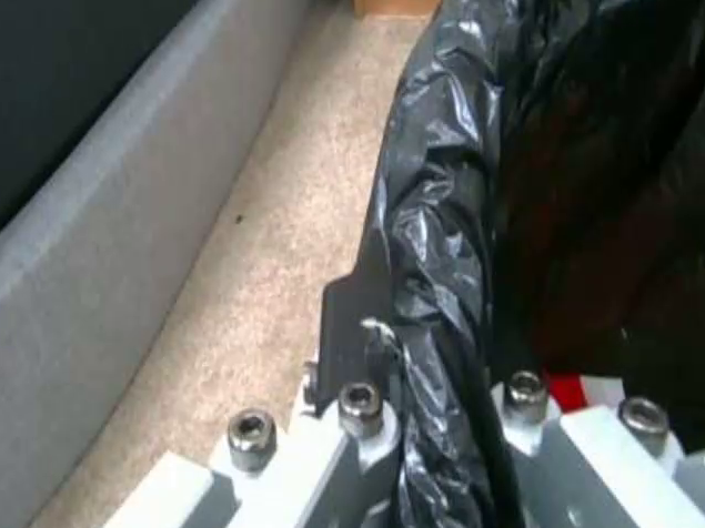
- If I drew a straight line from the spot at pixel [345, 179] to the spot at pixel [681, 8], how long would it be? Answer in centimeters. Answer in a sentence.
- From the spot at pixel [345, 179] to the spot at pixel [681, 8] it is 48.7 cm.
- which is nearer, the spot at pixel [670, 223] or the spot at pixel [224, 356]
Answer in a sentence.
- Of the spot at pixel [670, 223] and the spot at pixel [224, 356], nearest the camera position is the spot at pixel [670, 223].
- what is distance of the spot at pixel [566, 18] to the camera
Answer in centimeters. Answer in a sentence.
- From the lens, the spot at pixel [566, 18] is about 14.8 cm away.
- How far off is the spot at pixel [612, 40] from whoever took this picture? Answer in centimeters. Answer in a sentence.
- In this image, the depth of the spot at pixel [612, 40] is roughly 15.9 cm.
- At what distance from the camera does the spot at pixel [345, 179] appear? Answer in centimeters. Answer in a sentence.
- Measured from the camera, the spot at pixel [345, 179] is 63.3 cm away.
- Has the spot at pixel [681, 8] got more than 10 cm of space between it and the camera?
- Yes
- What's the z-distance of the spot at pixel [157, 268] from the camera? Answer in centimeters. Answer in a sentence.
- The estimated depth of the spot at pixel [157, 268] from the camera is 53.2 cm.
